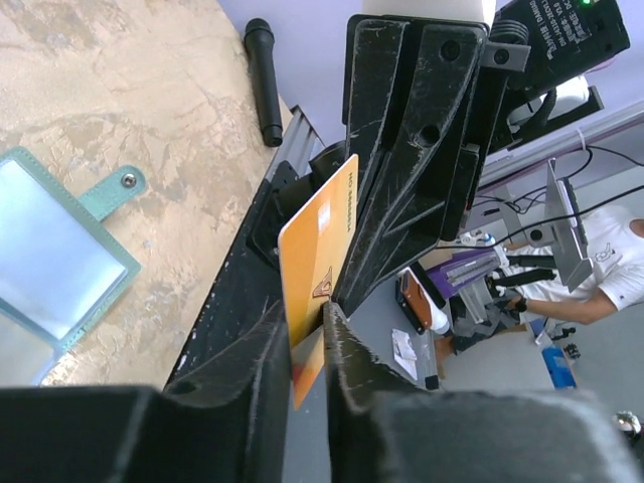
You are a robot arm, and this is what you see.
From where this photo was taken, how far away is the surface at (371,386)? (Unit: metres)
about 0.073 metres
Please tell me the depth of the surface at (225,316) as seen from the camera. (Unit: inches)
about 14.2 inches
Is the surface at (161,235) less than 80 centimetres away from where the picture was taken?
yes
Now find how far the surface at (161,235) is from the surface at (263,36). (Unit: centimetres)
about 43.3 centimetres
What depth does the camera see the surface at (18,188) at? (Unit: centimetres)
about 21.9 centimetres
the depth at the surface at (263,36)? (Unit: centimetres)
about 61.9 centimetres
